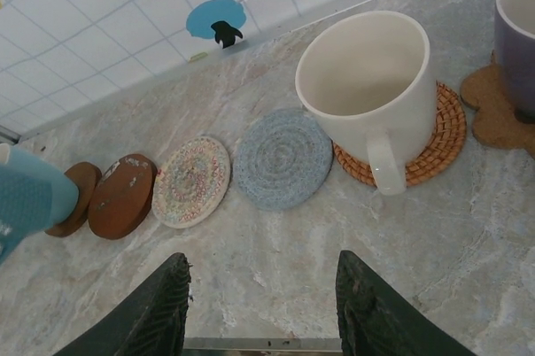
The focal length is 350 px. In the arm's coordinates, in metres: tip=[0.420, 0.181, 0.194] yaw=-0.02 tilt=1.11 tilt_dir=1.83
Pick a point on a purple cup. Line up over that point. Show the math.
Purple cup: pixel (519, 37)
Spot straight below the gripper: (399, 329)
Offset right in the image ≈ 0.110 m
Offset up in the image ≈ 0.129 m
Image right, in the arm's axes = (cos(yaw), sin(yaw)) = (cos(-0.02), sin(-0.02)) = (1.000, -0.020)
Image up, in the arm's axes = (-sin(yaw), cos(yaw)) = (0.020, 1.000)
Move = offset right * image right + offset up * image up = 0.110 * (1.000, -0.020) + 0.129 * (0.020, 1.000) = (0.113, 0.127) m
New position = tip + move = (0.420, 0.181) + (0.113, 0.127) = (0.533, 0.308) m
Distance to move = sqrt(0.113^2 + 0.127^2) = 0.170 m
Lined up to begin with (within 0.02 m)? 0.170 >= 0.02, so no
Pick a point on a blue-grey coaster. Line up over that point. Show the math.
Blue-grey coaster: pixel (284, 158)
Spot straight below the gripper: (399, 329)
Offset right in the image ≈ -0.072 m
Offset up in the image ≈ 0.150 m
Image right, in the arm's axes = (cos(yaw), sin(yaw)) = (cos(-0.02), sin(-0.02)) = (1.000, -0.020)
Image up, in the arm's axes = (-sin(yaw), cos(yaw)) = (0.020, 1.000)
Move = offset right * image right + offset up * image up = -0.072 * (1.000, -0.020) + 0.150 * (0.020, 1.000) = (-0.069, 0.151) m
New position = tip + move = (0.420, 0.181) + (-0.069, 0.151) = (0.351, 0.332) m
Distance to move = sqrt((-0.069)^2 + 0.151^2) = 0.166 m
Lined up to begin with (within 0.02 m)? 0.166 >= 0.02, so no
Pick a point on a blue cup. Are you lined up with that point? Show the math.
Blue cup: pixel (12, 197)
Spot straight below the gripper: (399, 329)
Offset right in the image ≈ -0.258 m
Offset up in the image ≈ 0.097 m
Image right, in the arm's axes = (cos(yaw), sin(yaw)) = (cos(-0.02), sin(-0.02)) = (1.000, -0.020)
Image up, in the arm's axes = (-sin(yaw), cos(yaw)) = (0.020, 1.000)
Move = offset right * image right + offset up * image up = -0.258 * (1.000, -0.020) + 0.097 * (0.020, 1.000) = (-0.256, 0.102) m
New position = tip + move = (0.420, 0.181) + (-0.256, 0.102) = (0.164, 0.283) m
Distance to move = sqrt((-0.256)^2 + 0.102^2) = 0.276 m
Lined up (within 0.02 m)? 0.276 >= 0.02, so no
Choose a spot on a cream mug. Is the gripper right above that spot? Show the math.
Cream mug: pixel (367, 81)
Spot straight below the gripper: (399, 329)
Offset right in the image ≈ 0.023 m, ignoring height (the point only appears left of the landing spot because of the viewpoint)
Offset up in the image ≈ 0.163 m
Image right, in the arm's axes = (cos(yaw), sin(yaw)) = (cos(-0.02), sin(-0.02)) = (1.000, -0.020)
Image up, in the arm's axes = (-sin(yaw), cos(yaw)) = (0.020, 1.000)
Move = offset right * image right + offset up * image up = 0.023 * (1.000, -0.020) + 0.163 * (0.020, 1.000) = (0.026, 0.163) m
New position = tip + move = (0.420, 0.181) + (0.026, 0.163) = (0.446, 0.344) m
Distance to move = sqrt(0.026^2 + 0.163^2) = 0.165 m
Lined up (within 0.02 m)? 0.165 >= 0.02, so no
